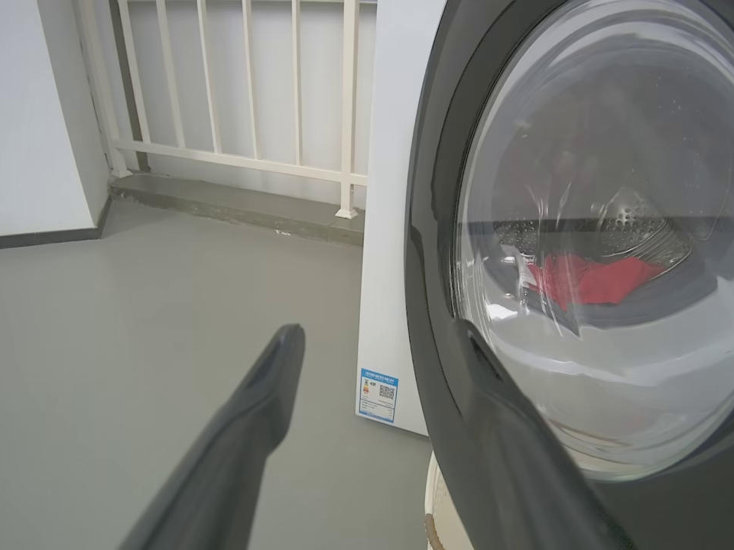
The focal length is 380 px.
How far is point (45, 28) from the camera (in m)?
0.91
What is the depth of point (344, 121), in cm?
106.9
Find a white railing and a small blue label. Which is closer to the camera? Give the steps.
White railing: pixel (251, 100), depth: about 112.9 cm
Small blue label: pixel (377, 393), depth: about 60.6 cm
Depths: 60.6 < 112.9
Closer: small blue label
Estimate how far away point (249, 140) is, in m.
1.21
